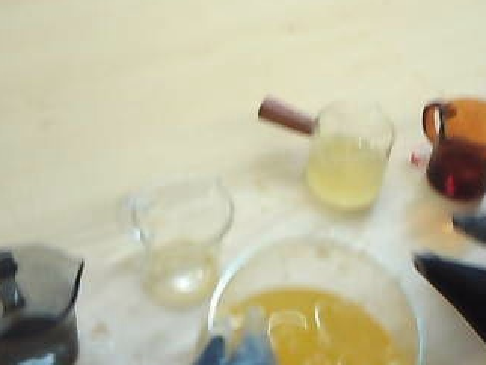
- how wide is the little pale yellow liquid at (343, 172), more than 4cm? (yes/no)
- yes
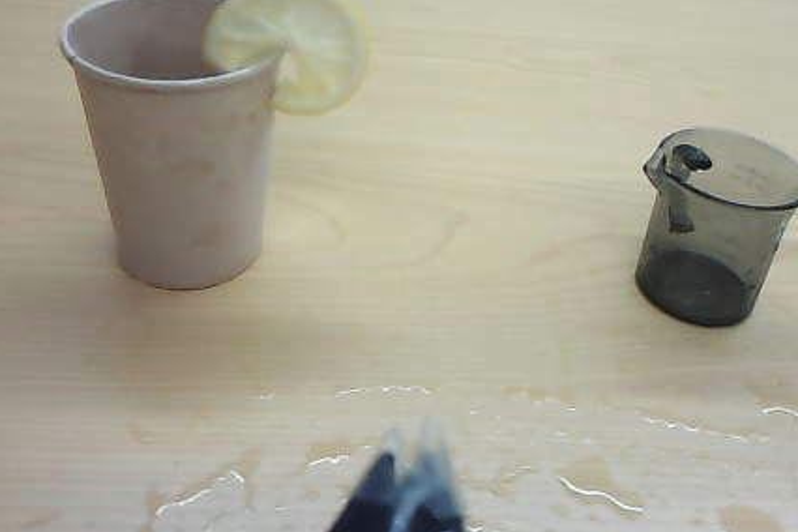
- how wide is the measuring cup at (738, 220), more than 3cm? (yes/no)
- yes
